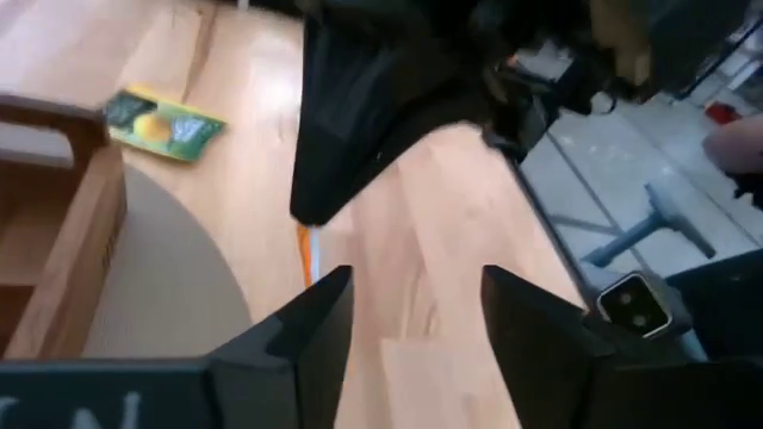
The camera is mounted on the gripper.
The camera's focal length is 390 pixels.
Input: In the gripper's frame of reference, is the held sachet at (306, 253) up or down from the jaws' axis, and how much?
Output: 2.0 in down
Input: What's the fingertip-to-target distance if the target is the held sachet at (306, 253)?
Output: 6.0 in
